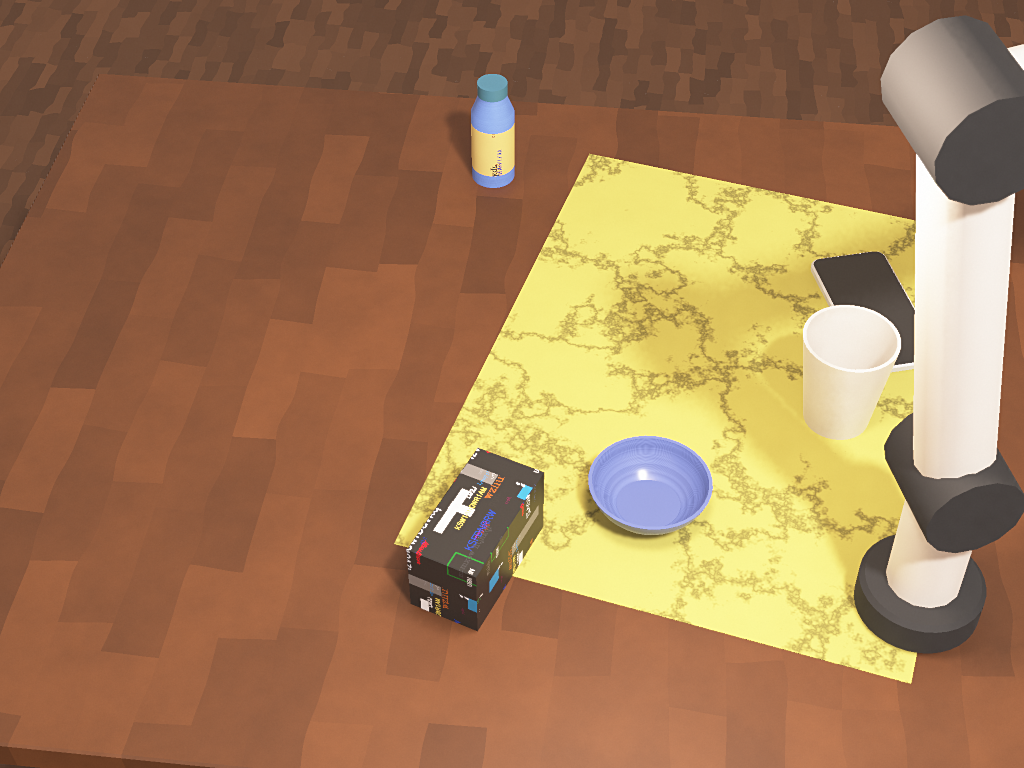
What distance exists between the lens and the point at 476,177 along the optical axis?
5.418 ft

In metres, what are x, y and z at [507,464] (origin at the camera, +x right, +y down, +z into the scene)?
(-0.004, 0.065, 1.289)

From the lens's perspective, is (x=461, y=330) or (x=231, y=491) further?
(x=461, y=330)

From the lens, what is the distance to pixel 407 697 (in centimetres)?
121.7

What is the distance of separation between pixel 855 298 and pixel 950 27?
62.0 cm

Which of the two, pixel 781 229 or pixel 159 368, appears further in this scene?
pixel 781 229

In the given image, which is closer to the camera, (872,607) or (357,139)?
(872,607)

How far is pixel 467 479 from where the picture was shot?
4.192ft

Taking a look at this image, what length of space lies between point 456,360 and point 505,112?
0.279 metres

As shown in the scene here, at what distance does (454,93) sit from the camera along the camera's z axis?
2.907m

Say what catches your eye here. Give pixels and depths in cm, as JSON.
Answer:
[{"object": "cup", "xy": [843, 390], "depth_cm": 134.7}, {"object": "bottle", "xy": [492, 133], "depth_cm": 160.1}]

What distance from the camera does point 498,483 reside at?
127.5 cm

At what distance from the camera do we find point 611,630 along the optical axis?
1261 millimetres

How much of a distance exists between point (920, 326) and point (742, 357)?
1.440 ft

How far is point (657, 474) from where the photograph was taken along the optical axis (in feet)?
4.478

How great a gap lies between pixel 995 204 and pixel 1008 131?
0.066m

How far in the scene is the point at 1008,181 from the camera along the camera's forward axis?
91.1cm

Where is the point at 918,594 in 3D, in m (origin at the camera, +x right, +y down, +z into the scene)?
(0.310, 0.160, 1.224)
